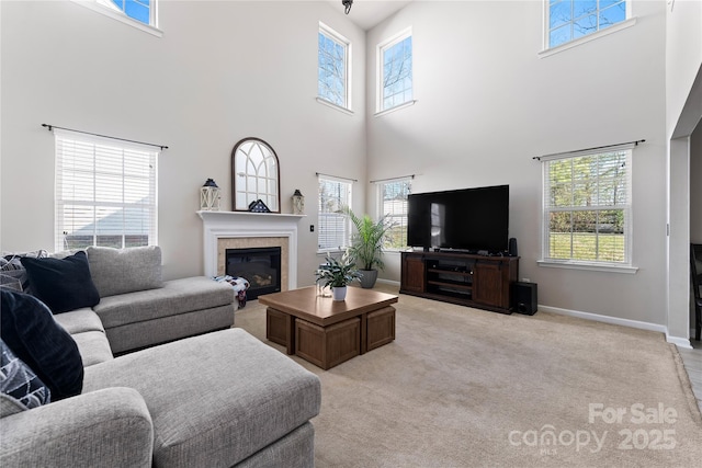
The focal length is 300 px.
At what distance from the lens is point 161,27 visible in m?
3.70

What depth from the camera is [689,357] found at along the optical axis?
261 centimetres

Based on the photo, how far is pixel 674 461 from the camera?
1.46m

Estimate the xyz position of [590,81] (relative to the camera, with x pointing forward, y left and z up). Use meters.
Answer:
(3.69, -2.93, 1.86)

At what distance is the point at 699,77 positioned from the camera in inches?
66.8

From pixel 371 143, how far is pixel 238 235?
3.34 meters

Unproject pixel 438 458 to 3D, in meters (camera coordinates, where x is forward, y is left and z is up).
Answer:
(1.47, -0.42, -1.09)

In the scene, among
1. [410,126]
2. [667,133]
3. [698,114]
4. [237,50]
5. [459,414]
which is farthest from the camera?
[410,126]

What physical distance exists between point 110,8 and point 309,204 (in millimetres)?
3371

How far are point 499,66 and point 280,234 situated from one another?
4.14 metres

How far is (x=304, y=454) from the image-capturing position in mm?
1238

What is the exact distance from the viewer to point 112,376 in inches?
49.2

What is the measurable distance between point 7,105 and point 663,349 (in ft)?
21.2

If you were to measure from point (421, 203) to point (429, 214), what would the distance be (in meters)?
0.23

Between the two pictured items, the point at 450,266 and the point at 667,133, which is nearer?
the point at 667,133

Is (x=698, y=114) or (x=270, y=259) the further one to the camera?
(x=270, y=259)

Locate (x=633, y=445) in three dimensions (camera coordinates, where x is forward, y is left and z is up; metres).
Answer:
(1.57, -1.47, -1.10)

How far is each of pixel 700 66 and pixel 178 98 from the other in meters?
4.68

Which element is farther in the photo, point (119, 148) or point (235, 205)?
point (235, 205)

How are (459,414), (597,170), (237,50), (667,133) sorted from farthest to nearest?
(237,50)
(597,170)
(667,133)
(459,414)

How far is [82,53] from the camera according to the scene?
3.18m

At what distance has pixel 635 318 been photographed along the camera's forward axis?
3414 mm

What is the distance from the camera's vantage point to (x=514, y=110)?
4.29 m
